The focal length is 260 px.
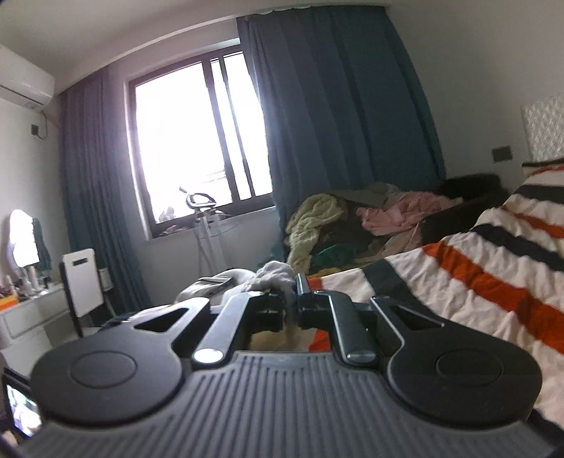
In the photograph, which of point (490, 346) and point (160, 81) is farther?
point (160, 81)

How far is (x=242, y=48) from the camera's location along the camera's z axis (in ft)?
6.006

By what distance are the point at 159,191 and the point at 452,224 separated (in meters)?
2.129

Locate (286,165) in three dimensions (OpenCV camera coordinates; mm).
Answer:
(-11, -388, 1812)

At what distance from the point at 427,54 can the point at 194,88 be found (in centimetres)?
200.5

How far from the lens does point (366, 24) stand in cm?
180.6

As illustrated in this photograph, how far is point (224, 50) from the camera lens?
1.965 metres

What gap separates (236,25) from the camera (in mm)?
1810

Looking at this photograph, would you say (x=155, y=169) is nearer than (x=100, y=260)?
No

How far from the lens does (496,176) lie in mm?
1293

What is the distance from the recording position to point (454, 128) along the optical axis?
1619mm

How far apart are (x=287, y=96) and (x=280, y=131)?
0.961 feet

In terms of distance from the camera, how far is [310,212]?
5.421 ft

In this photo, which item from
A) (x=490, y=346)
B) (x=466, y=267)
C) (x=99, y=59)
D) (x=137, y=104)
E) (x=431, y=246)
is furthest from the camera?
(x=137, y=104)

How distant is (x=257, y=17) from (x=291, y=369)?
8.132 feet

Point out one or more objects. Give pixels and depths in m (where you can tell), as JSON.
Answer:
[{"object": "white panel", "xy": [79, 282], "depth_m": 1.141}, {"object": "white dresser", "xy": [25, 317]}, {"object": "blue curtains", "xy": [335, 123], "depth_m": 1.837}, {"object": "window", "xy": [176, 141]}, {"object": "white garment", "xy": [273, 275]}]

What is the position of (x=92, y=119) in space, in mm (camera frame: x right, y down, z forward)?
(-1763, -916, 1747)

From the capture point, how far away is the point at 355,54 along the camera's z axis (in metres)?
1.822
